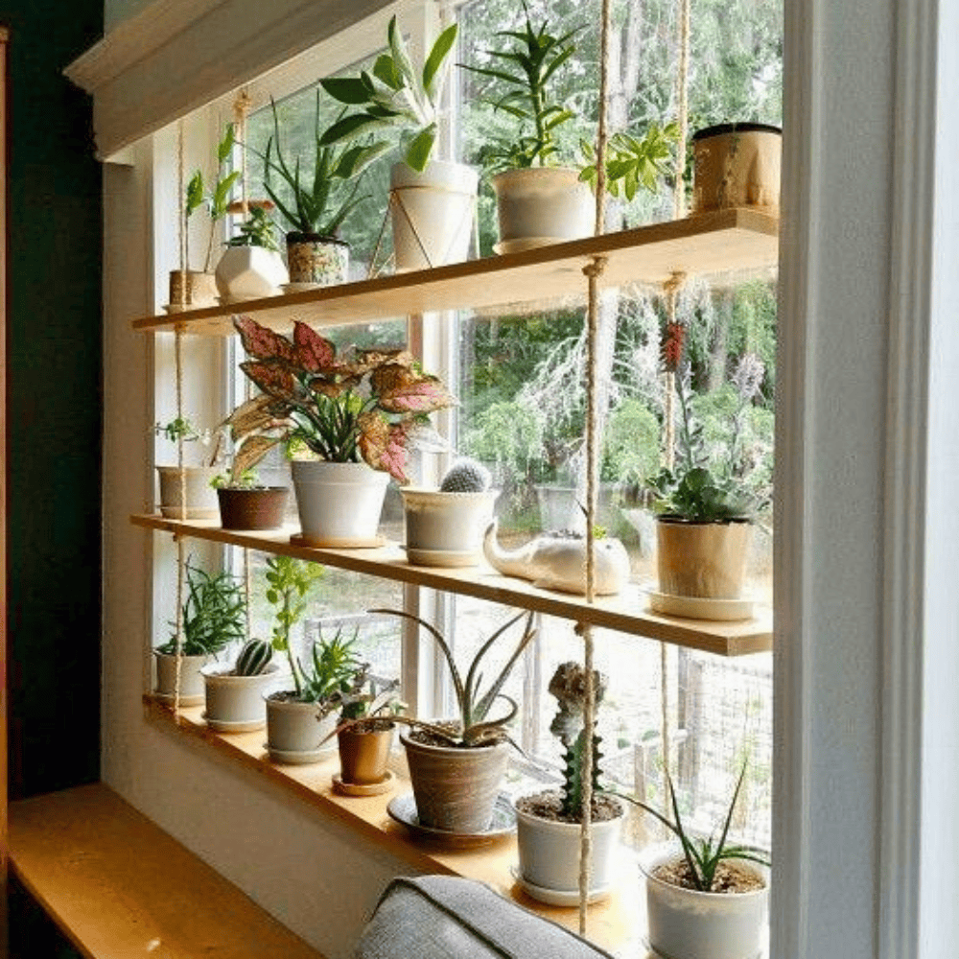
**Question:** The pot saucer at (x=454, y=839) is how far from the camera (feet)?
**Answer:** 6 ft

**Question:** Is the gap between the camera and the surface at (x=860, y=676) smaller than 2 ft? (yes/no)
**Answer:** no

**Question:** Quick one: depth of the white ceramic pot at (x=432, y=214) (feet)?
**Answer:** 6 ft

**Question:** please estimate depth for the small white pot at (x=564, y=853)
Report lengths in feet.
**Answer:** 6 ft

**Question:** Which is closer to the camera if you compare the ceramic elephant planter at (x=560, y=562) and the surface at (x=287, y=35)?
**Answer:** the ceramic elephant planter at (x=560, y=562)

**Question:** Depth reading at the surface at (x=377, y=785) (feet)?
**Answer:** 7 ft

